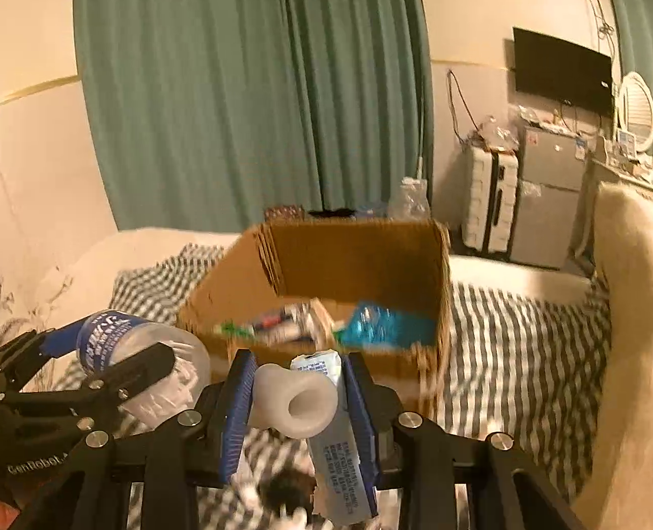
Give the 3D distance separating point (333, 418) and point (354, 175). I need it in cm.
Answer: Around 227 cm
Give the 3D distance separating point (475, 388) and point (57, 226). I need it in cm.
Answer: Around 104 cm
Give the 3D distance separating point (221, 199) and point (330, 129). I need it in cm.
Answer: Around 109 cm
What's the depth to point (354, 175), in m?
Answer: Around 2.25 m
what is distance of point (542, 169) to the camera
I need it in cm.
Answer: Around 134 cm
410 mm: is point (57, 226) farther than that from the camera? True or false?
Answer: True
